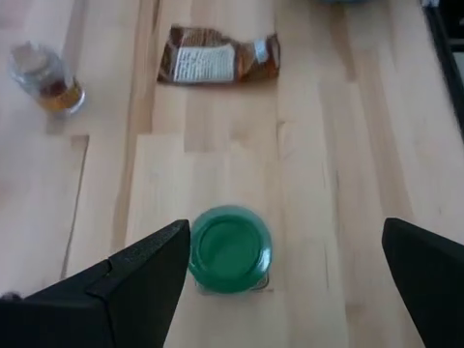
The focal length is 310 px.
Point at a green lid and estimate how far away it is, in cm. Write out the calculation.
Pixel: (231, 240)
Edge pixels: (230, 206), (230, 292)
Span in pixels = 292 - 206 = 86 px
Physical span ≈ 4.2 cm
Distance = focal length × physical span / span in pixels = 310 × 4.2 / 86 = 15.1 cm
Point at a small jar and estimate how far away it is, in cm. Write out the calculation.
Pixel: (40, 72)
Edge pixels: (30, 94), (63, 61)
Span in pixels = √((63 - 30)² + (94 - 61)²) = 47 px
Physical span ≈ 4.0 cm
Distance = focal length × physical span / span in pixels = 310 × 4.0 / 47 = 26.4 cm
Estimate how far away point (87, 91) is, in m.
0.309
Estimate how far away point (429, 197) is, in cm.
28.6
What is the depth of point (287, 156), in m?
0.294
